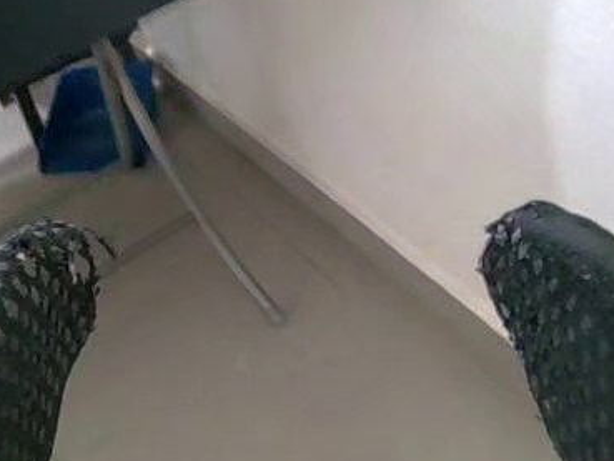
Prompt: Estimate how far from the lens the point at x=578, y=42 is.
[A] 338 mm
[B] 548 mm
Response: B

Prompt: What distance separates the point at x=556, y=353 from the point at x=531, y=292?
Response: 9 mm

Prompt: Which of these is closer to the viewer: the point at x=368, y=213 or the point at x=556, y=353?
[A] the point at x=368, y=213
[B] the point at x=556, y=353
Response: B

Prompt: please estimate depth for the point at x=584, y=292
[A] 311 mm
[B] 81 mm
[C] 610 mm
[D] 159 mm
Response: B

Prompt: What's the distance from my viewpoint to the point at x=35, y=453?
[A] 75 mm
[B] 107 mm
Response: A

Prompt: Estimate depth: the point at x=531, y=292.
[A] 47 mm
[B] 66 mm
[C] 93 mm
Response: C

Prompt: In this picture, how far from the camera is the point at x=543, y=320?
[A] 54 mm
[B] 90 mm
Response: B

